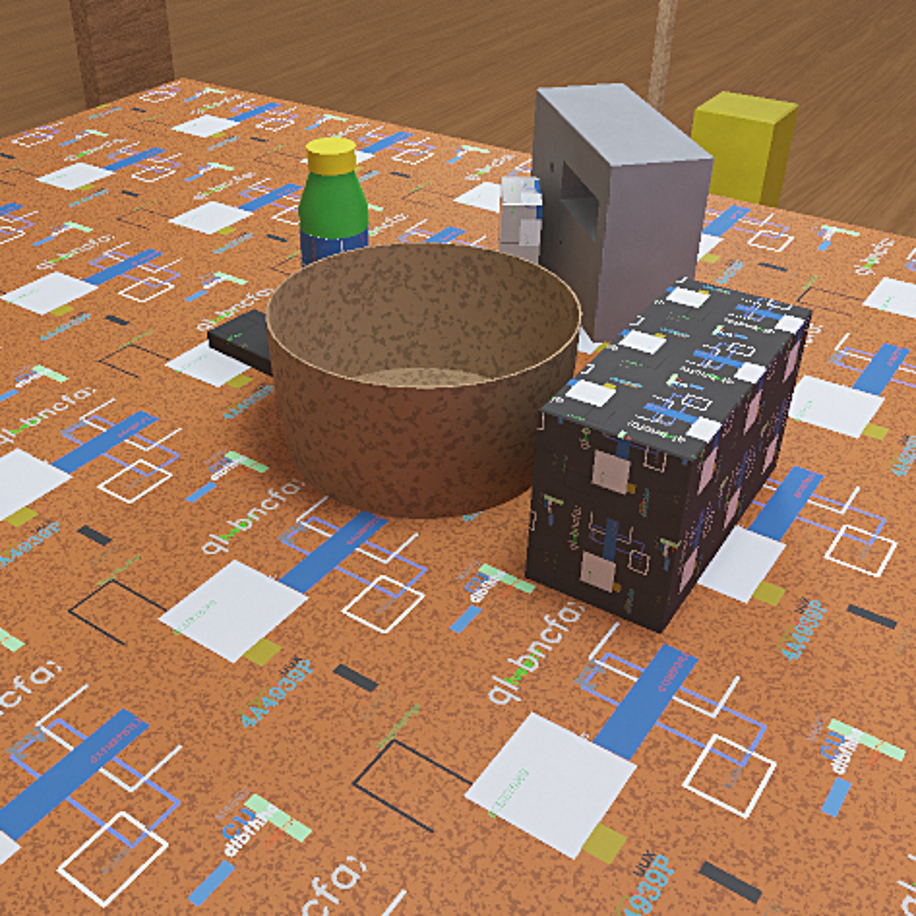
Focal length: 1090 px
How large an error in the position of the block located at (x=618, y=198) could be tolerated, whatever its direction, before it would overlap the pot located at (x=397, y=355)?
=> about 7.5 centimetres
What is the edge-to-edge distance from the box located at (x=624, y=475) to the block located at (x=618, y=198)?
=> about 10.4 centimetres
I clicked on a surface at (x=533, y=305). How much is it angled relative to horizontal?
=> about 87°
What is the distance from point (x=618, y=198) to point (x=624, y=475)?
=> about 25.9 centimetres
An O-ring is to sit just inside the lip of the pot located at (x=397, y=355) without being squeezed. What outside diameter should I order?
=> about 16.4 centimetres
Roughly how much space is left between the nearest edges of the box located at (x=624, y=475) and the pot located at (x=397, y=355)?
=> about 2.5 centimetres
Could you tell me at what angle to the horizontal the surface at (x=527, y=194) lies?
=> about 1°
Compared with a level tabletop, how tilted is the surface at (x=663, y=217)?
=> about 90°
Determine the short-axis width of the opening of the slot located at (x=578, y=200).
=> about 2.7 centimetres
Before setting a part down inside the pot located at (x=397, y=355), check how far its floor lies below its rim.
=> about 8.1 centimetres
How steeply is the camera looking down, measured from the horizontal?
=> about 35°
